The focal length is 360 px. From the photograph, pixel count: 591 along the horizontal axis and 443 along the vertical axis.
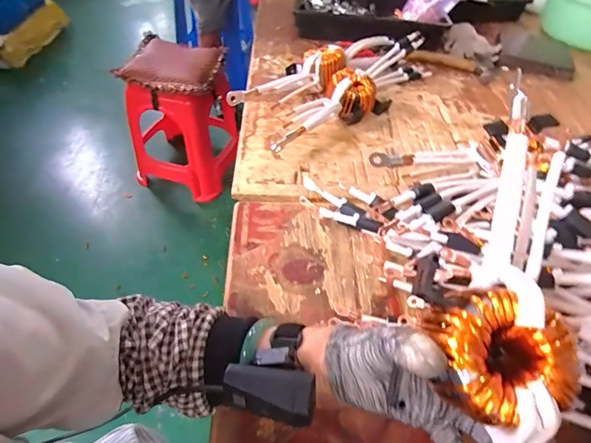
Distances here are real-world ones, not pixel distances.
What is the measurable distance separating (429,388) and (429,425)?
2.7cm

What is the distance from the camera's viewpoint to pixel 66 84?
6.204 ft

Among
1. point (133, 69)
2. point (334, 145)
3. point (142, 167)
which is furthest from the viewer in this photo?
point (142, 167)

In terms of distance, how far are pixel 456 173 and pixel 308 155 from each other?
22.8cm

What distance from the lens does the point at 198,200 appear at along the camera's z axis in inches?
58.20

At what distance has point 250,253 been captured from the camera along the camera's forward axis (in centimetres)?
44.6

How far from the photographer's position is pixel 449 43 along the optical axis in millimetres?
870

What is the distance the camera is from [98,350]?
0.26 m

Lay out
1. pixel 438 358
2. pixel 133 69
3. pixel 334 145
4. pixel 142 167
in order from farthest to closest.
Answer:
pixel 142 167, pixel 133 69, pixel 334 145, pixel 438 358

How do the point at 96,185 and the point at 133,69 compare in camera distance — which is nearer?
the point at 133,69

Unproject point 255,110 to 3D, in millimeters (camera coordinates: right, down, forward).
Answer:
(-74, -206, 671)

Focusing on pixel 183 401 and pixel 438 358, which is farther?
pixel 183 401

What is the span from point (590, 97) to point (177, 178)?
1.29m

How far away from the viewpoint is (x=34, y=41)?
6.509 feet

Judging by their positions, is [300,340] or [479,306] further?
[300,340]

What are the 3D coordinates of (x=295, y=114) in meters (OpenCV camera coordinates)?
(0.000, -0.171, 0.578)

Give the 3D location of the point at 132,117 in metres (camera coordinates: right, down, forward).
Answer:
(-0.597, -0.382, 1.327)

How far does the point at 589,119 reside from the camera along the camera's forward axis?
73.0cm

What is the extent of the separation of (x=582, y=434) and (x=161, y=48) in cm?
147.7

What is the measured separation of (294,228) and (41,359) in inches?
12.05

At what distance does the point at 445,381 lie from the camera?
223mm

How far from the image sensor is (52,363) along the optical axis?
9.43 inches

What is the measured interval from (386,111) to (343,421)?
20.87 inches
